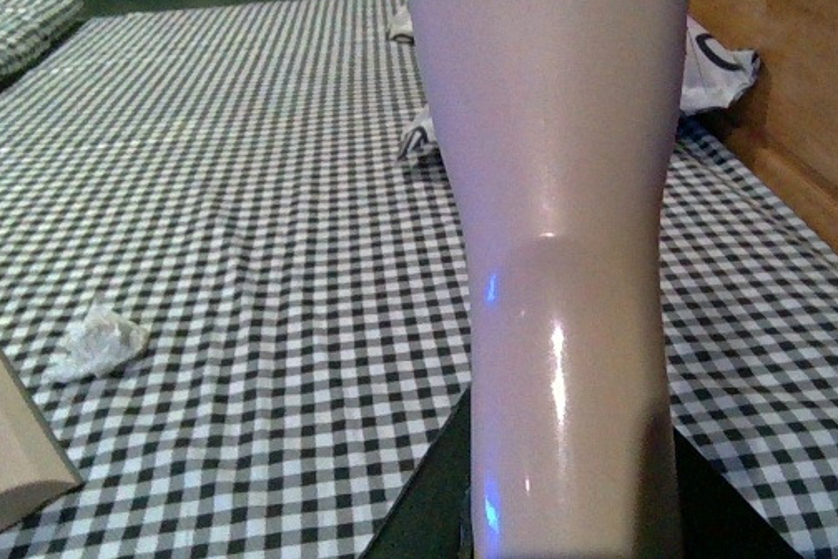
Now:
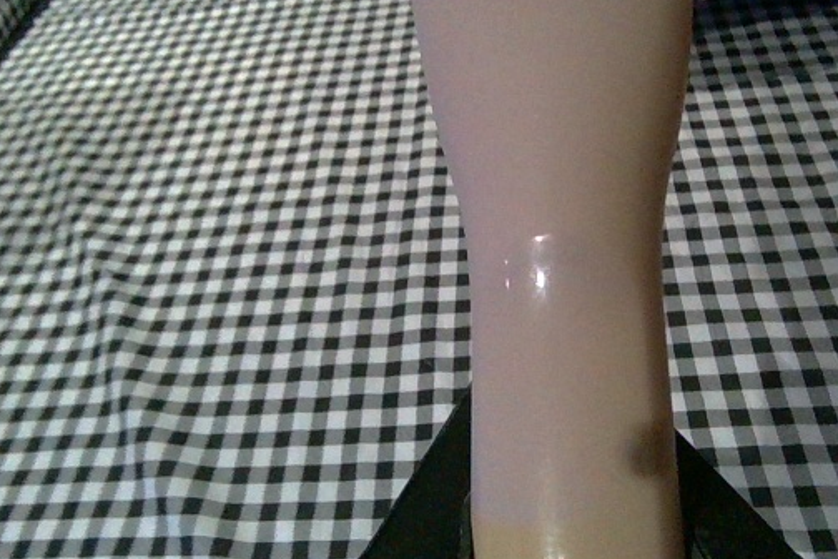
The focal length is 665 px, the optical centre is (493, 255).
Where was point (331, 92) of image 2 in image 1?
[222, 193]
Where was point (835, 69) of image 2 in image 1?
hidden
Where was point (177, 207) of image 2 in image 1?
[89, 264]
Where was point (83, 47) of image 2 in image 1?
out of view
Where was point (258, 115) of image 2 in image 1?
[160, 207]
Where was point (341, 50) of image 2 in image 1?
[229, 168]
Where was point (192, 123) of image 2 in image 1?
[100, 214]
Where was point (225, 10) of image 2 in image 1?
[125, 144]
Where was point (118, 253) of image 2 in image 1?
[36, 294]
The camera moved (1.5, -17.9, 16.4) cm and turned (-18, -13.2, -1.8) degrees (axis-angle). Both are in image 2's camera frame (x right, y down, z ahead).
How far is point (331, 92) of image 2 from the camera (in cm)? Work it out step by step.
Match in image 1: (222, 193)
Lens distortion: small
Without the rotation = (222, 193) rotated by (18, 13.2, 1.8) degrees = (380, -27)
Shift in y = -27 - 92 = -119 px
Pixels from centre = -27 - 255 = -282 px
Depth = (focal length * move down - pixels from centre * move ahead) / shift = (665 * (-17.9) - (-282) * 16.4) / (-119) = (-11903.5 - (-4624.8)) / (-119) = -7278.7 / (-119) = 61.2 cm
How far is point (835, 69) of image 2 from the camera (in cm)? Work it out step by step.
Match in image 1: hidden, so can't triangulate
Depth by eye ~ 49.9 cm
